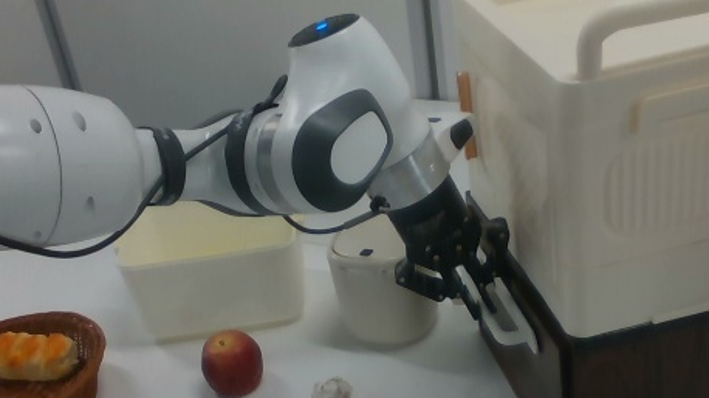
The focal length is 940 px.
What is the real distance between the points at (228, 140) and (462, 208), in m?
0.240
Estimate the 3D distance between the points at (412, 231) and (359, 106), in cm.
16.3
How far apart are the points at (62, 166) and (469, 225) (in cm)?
44.6
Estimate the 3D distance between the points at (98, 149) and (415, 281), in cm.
43.0
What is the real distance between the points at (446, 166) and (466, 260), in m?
0.111
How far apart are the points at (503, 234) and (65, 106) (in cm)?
47.0
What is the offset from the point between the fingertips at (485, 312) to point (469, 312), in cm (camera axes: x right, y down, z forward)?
-1.8, 0.0, -1.0
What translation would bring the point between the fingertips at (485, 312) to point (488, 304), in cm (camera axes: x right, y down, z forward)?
0.2, -0.8, -2.0
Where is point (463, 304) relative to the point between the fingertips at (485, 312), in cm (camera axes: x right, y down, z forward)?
-2.5, -0.8, -1.6
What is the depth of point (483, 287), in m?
0.990
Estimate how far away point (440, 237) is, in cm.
92.0
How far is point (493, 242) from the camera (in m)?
0.957
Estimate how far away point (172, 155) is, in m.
0.802
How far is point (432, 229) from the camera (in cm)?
91.4
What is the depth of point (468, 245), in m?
0.958
